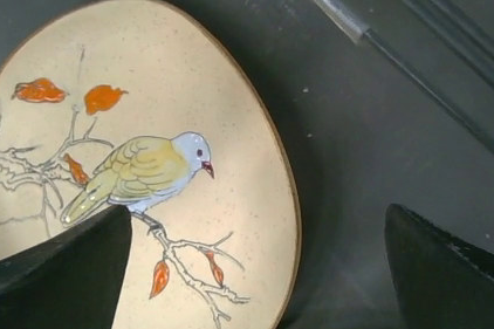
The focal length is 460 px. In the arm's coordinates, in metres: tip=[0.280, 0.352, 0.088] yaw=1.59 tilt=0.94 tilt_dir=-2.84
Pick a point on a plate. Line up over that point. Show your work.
Plate: pixel (122, 105)
Going straight down, the gripper lands at: (296, 204)
Offset right in the image ≈ -0.099 m
Offset up in the image ≈ 0.047 m
Image right, in the arm's axes = (cos(yaw), sin(yaw)) = (cos(1.59), sin(1.59)) = (-0.019, 1.000)
Image up, in the arm's axes = (-sin(yaw), cos(yaw)) = (-1.000, -0.019)
Move = offset right × image right + offset up × image up = -0.099 × (-0.019, 1.000) + 0.047 × (-1.000, -0.019) = (-0.045, -0.100) m
New position = tip + move = (0.280, 0.352) + (-0.045, -0.100) = (0.235, 0.252) m
Distance to move = √((-0.045)² + (-0.100)²) = 0.110 m
Lined up already (within 0.02 m)? 0.110 ≥ 0.02, so no
